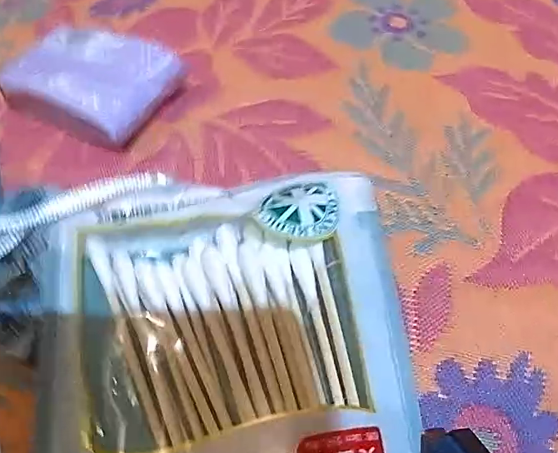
Query: Where along the depth axis is the counter at column 498, row 48, counting from the camera?
Result: approx. 18.9 centimetres
Query: Which of the two, point column 336, row 176 or the cotton swab pack at column 231, row 431, is further from the camera?
Result: point column 336, row 176
Query: Which lies at a shorter distance from the camera: point column 38, row 312 or point column 79, row 32?
Result: point column 38, row 312
Query: What distance separates point column 236, row 227 from the camera?
Result: approx. 13.2 centimetres
